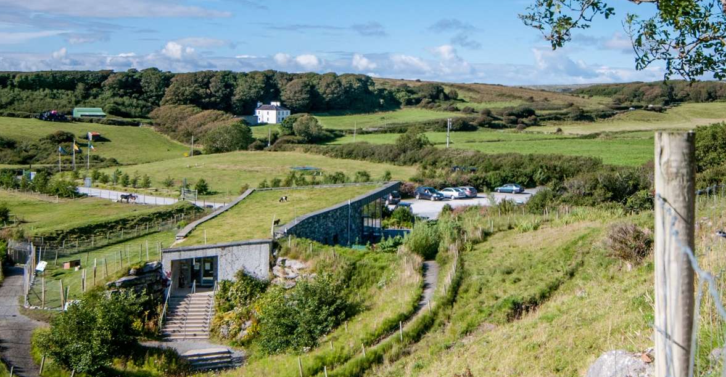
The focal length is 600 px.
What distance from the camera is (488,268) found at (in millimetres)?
23811

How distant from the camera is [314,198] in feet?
117

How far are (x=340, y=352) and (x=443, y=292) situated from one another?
4957mm

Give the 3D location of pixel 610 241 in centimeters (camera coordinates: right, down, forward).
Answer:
(829, 176, 1931)

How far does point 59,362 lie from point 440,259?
14.7m

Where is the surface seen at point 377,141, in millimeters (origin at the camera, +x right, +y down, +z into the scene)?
(2118, -5896, 76190)

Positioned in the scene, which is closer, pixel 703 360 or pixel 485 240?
pixel 703 360

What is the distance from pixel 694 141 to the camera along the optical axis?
7.80 feet

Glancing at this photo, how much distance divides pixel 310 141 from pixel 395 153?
16.0m

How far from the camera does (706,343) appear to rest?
19.6 ft

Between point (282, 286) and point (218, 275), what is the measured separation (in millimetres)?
3258

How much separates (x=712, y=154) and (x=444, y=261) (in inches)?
1057

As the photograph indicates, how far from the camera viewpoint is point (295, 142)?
78.1 metres

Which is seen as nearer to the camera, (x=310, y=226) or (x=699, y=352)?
(x=699, y=352)

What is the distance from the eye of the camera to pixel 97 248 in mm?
34379

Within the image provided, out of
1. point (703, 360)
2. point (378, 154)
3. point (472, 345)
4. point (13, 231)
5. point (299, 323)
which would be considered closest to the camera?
point (703, 360)

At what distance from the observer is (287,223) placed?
29079mm

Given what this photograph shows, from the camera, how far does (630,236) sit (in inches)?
734

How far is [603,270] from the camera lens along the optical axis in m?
18.4

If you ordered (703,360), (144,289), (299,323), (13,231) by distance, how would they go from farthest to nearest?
(13,231)
(144,289)
(299,323)
(703,360)

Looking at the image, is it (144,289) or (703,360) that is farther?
(144,289)

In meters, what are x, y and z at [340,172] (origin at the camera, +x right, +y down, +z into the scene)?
(-1.86, -1.50, 56.97)

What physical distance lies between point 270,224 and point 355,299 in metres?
8.38
